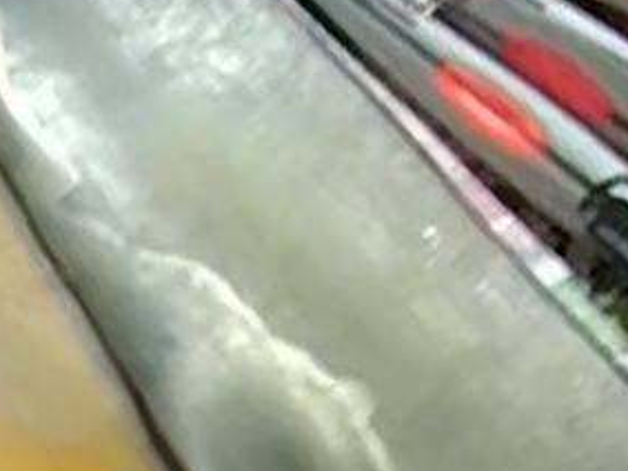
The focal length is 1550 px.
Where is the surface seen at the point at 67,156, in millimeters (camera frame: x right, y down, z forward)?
(-43, -14, 270)

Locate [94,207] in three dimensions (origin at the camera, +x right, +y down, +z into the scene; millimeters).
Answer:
(-38, -5, 264)

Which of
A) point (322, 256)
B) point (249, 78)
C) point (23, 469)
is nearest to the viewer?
point (23, 469)

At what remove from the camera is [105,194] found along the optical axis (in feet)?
0.873

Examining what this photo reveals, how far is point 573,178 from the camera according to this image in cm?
26.7

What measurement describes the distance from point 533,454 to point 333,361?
0.113ft

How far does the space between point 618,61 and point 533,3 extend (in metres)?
0.022

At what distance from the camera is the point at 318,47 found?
0.298 m

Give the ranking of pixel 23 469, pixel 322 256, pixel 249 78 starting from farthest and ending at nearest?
pixel 249 78 > pixel 322 256 > pixel 23 469

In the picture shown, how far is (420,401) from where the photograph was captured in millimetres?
248

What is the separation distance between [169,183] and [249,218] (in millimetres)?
16

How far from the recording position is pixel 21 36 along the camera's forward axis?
0.292 meters

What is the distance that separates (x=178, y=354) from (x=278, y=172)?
44mm

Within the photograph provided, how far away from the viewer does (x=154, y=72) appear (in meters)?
0.288

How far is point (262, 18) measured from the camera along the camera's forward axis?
30.2 cm

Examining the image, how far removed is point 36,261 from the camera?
258 mm

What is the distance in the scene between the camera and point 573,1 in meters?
0.293

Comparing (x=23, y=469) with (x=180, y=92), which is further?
(x=180, y=92)

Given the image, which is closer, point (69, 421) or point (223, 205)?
point (69, 421)

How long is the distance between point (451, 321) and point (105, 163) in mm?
66

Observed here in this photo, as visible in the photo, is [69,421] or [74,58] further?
[74,58]

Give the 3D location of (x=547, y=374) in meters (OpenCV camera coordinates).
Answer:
(0.038, 0.023, 0.255)

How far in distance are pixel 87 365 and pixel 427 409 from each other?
0.054 meters
